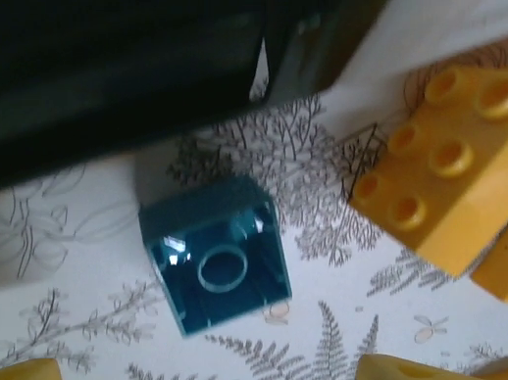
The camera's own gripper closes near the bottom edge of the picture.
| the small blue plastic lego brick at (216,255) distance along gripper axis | 0.017 metres |
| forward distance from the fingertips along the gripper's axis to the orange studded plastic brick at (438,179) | 0.021 metres |
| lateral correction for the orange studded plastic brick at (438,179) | Right |
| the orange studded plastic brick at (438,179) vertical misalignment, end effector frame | 0.043 metres up |
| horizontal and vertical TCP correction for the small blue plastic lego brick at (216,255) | 0.002 metres to the right / 0.024 metres up |
